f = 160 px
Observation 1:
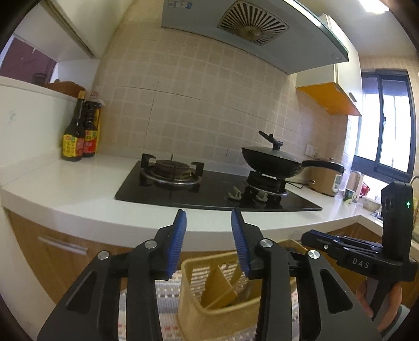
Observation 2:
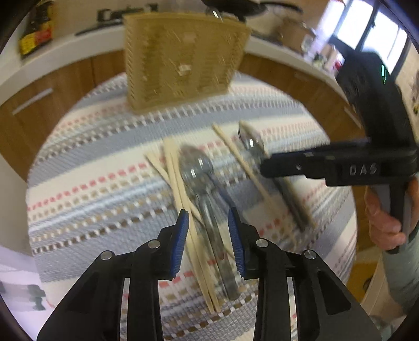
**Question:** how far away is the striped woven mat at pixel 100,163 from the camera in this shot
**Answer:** About 16.2 cm.

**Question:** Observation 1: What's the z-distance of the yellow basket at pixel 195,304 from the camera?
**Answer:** About 10.4 cm.

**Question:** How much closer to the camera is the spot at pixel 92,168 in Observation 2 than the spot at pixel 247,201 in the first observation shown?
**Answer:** 31.5 cm.

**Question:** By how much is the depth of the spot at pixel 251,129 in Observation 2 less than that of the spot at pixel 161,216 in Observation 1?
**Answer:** 4.8 cm.

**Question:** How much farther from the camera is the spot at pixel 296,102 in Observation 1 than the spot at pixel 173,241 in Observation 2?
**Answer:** 87.4 cm.

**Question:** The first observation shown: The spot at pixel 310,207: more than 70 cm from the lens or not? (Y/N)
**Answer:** N.

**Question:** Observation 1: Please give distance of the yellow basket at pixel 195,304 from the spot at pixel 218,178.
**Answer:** About 57.8 cm.

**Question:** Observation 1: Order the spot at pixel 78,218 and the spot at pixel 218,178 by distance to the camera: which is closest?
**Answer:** The spot at pixel 78,218.

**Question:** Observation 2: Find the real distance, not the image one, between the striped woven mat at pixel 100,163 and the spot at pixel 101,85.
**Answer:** About 19.7 cm.

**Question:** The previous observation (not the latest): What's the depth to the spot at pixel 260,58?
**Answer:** About 80.0 cm.

